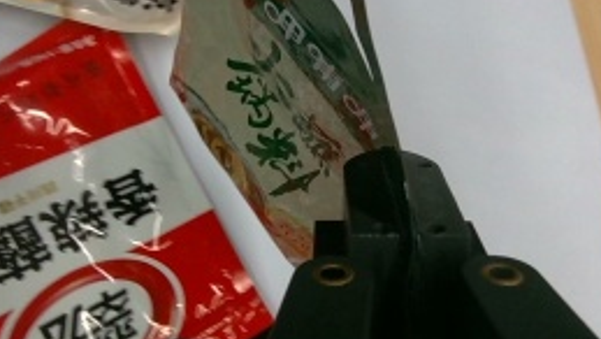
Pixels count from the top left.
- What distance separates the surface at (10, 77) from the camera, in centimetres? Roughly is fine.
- 25 centimetres
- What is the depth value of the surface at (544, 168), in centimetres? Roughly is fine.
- 36 centimetres
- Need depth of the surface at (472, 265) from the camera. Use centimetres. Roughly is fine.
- 7 centimetres
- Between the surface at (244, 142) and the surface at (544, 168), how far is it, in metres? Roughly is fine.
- 0.28 metres
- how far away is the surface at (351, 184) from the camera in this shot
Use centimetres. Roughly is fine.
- 10 centimetres
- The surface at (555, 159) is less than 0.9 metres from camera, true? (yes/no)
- Yes
